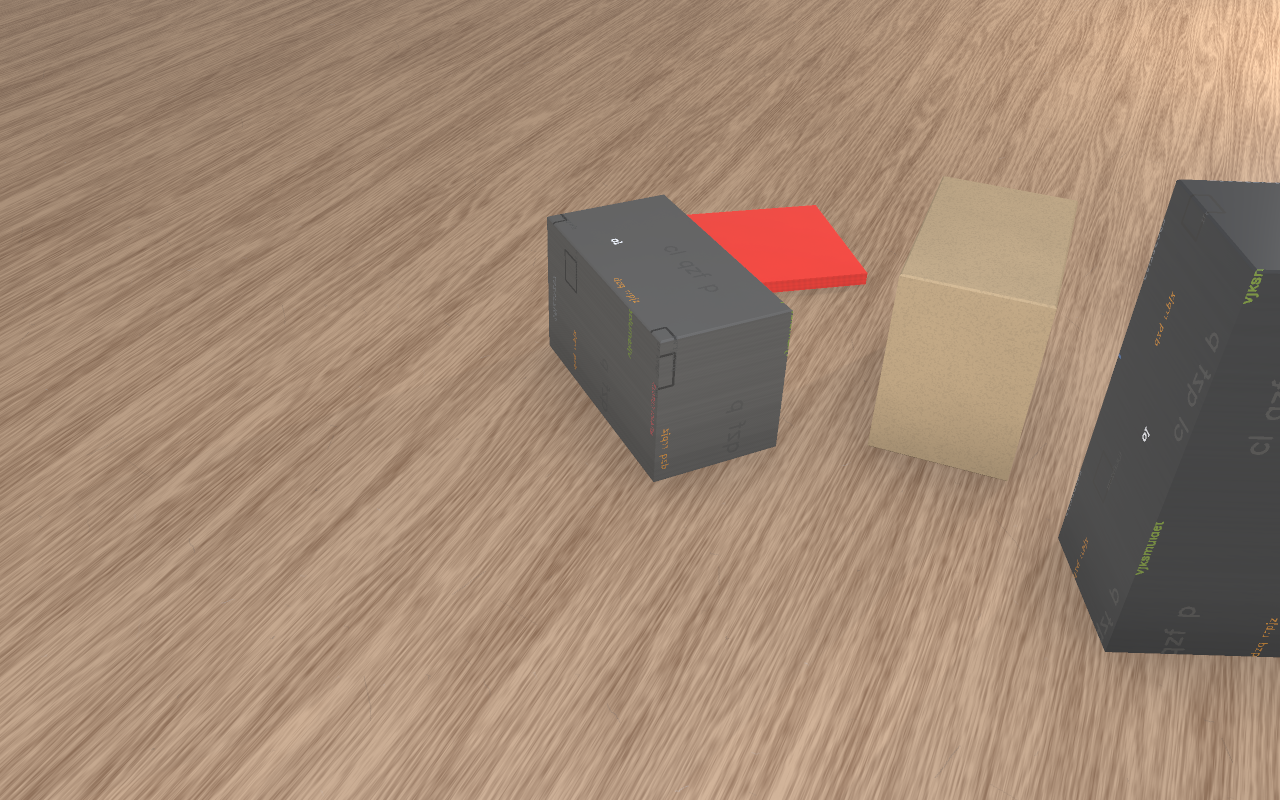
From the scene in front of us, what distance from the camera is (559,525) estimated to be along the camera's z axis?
1.626 ft

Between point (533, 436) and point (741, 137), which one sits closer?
point (533, 436)

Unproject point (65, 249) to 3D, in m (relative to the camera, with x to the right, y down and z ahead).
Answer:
(-0.339, -0.089, 0.677)

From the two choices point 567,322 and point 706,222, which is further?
point 706,222

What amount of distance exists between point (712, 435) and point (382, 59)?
57.7 cm

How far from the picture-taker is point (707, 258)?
1.752ft

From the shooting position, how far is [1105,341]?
0.630m

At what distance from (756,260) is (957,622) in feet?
0.932

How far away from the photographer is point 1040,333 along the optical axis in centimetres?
48.2

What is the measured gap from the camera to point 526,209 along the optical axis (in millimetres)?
737

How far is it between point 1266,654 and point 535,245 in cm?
44.2

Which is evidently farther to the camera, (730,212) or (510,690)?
(730,212)

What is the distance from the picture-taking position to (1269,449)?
386 millimetres

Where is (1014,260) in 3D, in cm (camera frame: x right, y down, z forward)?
(16.5, -6.1, 50.5)

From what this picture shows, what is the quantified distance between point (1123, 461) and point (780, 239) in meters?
0.307

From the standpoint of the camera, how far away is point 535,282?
2.173 ft

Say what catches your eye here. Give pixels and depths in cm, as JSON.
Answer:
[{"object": "box", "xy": [972, 325], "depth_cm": 49.2}]

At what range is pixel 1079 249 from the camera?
0.716 meters
